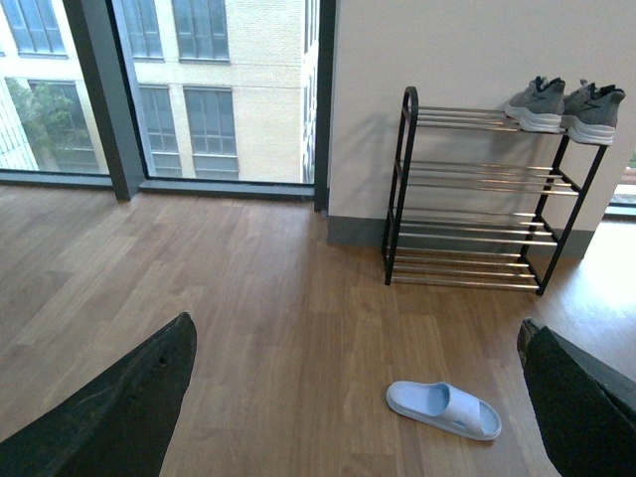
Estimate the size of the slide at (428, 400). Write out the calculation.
Real size ≈ 21.6 cm
Opposite edges: (389, 386), (501, 426)
Size in pixels = √((501 - 389)² + (426 - 386)²) = 119 px
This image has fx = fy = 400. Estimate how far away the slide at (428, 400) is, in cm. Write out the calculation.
Distance = focal length × real size / size in pixels = 400 × 21.6 / 119 = 72.6 cm
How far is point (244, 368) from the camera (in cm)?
89.1
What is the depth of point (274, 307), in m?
1.049
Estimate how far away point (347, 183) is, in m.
1.204
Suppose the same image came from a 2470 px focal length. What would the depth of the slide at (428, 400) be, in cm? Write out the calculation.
Distance = focal length × real size / size in pixels = 2470 × 21.6 / 119 = 448.3 cm
